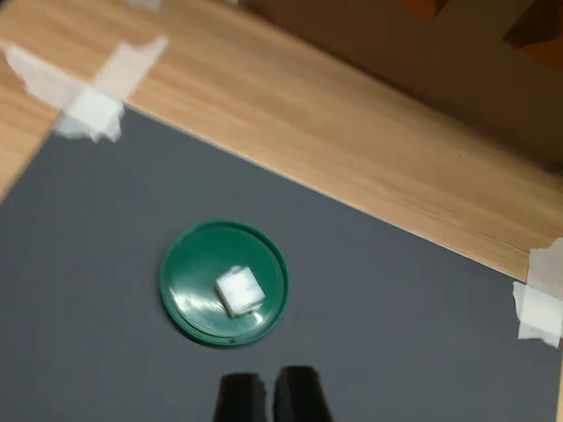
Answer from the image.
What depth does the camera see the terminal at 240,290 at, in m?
That's 0.407 m.
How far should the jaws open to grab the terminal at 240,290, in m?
About 0.028 m, judging by the image.
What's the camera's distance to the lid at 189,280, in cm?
Approximately 41.1 cm.
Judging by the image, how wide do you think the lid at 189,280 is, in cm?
Around 8.8 cm across.
